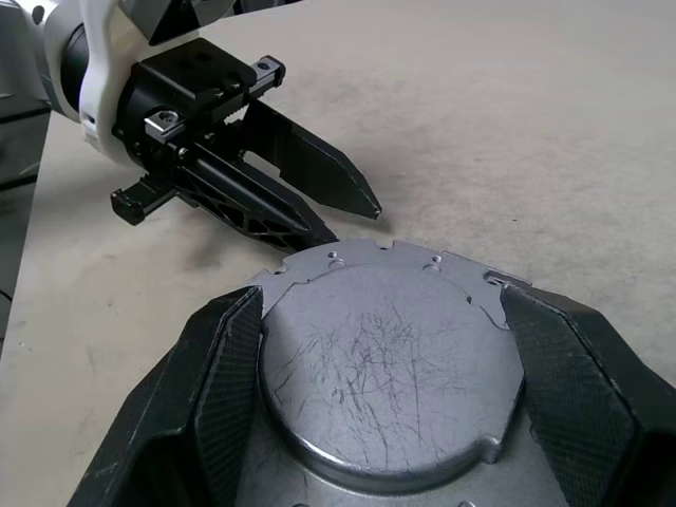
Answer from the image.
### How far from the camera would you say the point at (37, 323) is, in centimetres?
Maybe 16.3 centimetres.

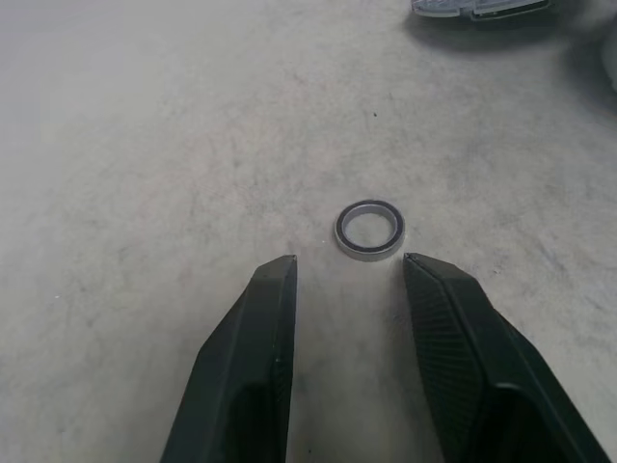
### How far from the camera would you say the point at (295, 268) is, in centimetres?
Maybe 10.2 centimetres.

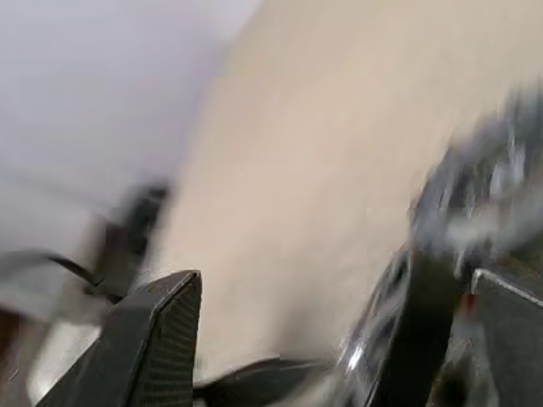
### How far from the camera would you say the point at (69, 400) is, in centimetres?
Maybe 6.4 centimetres.

